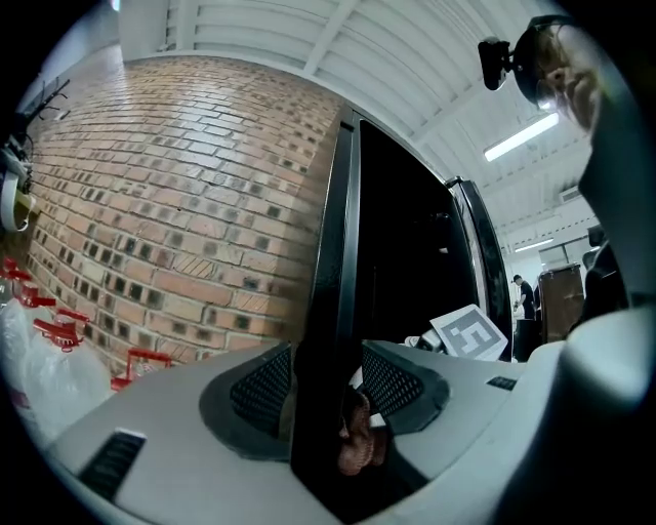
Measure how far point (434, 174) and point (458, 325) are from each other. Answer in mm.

337

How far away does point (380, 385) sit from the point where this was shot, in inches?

3.2

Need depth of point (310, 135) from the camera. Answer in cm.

64.7

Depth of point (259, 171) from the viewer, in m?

0.489

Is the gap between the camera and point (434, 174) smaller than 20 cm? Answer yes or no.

no

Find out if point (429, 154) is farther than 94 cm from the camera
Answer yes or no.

yes

